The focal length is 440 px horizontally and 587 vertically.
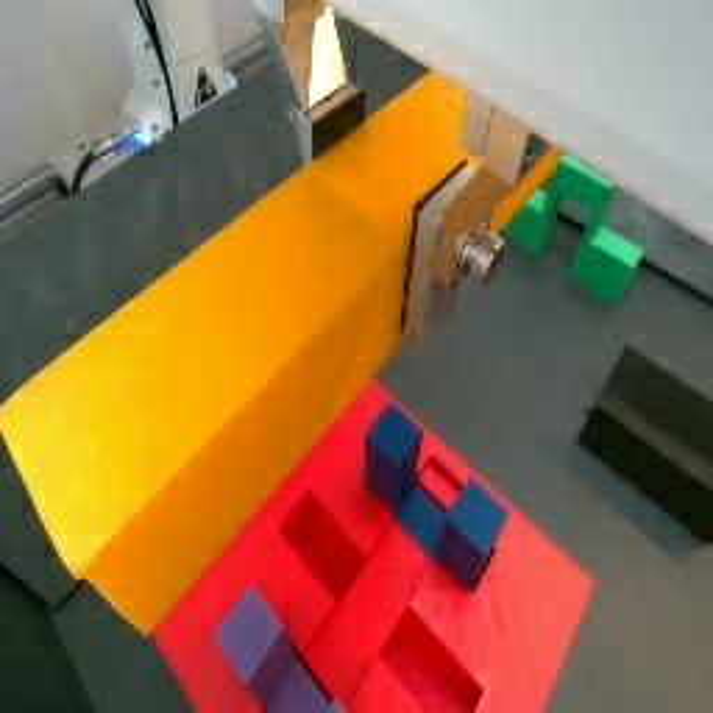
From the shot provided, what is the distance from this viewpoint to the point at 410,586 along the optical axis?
12.78 inches

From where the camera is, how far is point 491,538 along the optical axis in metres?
0.274

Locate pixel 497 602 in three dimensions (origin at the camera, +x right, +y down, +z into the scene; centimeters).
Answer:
(10.6, 13.0, 30.8)

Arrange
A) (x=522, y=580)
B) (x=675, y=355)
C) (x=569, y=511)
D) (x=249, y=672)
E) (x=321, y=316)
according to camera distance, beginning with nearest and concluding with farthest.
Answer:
1. (x=321, y=316)
2. (x=249, y=672)
3. (x=522, y=580)
4. (x=569, y=511)
5. (x=675, y=355)

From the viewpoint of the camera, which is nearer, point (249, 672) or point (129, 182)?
point (249, 672)

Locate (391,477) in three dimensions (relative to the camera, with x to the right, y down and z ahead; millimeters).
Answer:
(31, 64, 318)

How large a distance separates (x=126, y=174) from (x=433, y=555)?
0.366 metres

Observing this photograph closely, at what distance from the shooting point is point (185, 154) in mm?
425

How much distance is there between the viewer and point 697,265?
19.88 inches

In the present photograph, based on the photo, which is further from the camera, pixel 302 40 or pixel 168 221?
pixel 168 221

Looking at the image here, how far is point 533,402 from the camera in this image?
1.476 ft

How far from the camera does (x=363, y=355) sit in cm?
13.6

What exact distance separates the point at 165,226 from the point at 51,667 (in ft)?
0.940

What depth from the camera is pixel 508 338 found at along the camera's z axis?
492mm

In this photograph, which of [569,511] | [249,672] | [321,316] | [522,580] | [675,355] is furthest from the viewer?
[675,355]

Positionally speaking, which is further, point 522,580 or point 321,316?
point 522,580

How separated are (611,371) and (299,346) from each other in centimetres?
43.7

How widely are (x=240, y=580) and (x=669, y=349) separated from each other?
0.478 meters

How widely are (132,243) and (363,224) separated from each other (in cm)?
34.0

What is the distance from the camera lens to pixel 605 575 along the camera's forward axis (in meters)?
0.366

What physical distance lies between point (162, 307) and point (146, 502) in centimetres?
4.0

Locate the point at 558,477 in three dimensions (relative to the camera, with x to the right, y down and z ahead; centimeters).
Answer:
(19.9, 8.4, 41.0)

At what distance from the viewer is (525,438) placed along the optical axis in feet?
1.412
